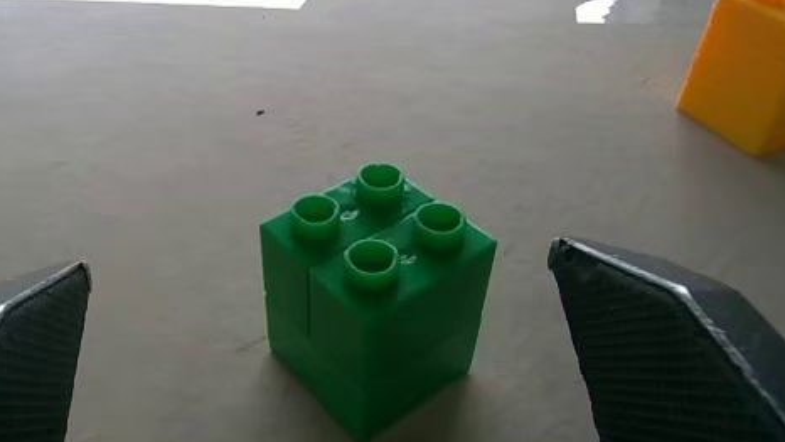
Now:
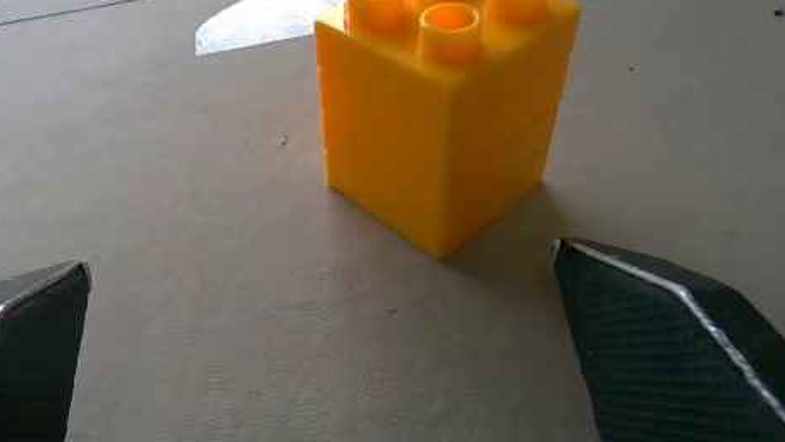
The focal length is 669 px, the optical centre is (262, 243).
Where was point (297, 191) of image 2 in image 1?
[652, 105]
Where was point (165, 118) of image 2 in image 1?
[557, 52]
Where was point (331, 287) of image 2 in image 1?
[673, 151]
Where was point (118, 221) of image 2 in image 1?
[530, 96]
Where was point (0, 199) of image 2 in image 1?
[448, 71]
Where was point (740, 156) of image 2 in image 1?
out of view
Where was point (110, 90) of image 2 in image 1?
[515, 30]
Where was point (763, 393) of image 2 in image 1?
on the gripper
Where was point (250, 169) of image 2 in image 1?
[619, 88]
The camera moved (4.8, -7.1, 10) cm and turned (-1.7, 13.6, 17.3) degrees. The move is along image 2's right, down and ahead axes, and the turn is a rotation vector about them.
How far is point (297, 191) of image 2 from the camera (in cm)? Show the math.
Match in image 1: (652, 105)
Lens distortion: small
Without the rotation = (652, 105) rotated by (1.7, -13.6, -17.3) degrees = (412, 20)
Shift in y = 20 − 191 = -171 px
Pixels from centre = 20 − 243 = -223 px
Depth = (focal length × move down − pixels from centre × move ahead) ÷ shift = (669 × (-7.1) − (-223) × 10) ÷ (-171) = (-4749.9 − (-2230)) ÷ (-171) = -2519.9 ÷ (-171) = 14.7 cm
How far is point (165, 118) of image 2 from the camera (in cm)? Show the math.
Match in image 1: (557, 52)
Lens distortion: small
Without the rotation = (557, 52) rotated by (1.7, -13.6, -17.3) degrees = (319, -9)
Shift in x = 319 − 165 = 154 px
Pixels from centre = 319 − 262 = 57 px
Depth = (focal length × move right − pixels from centre × move ahead) ÷ shift = (669 × 4.8 − 57 × 10) ÷ 154 = (3211.2 − 570) ÷ 154 = 2641.2 ÷ 154 = 17.2 cm
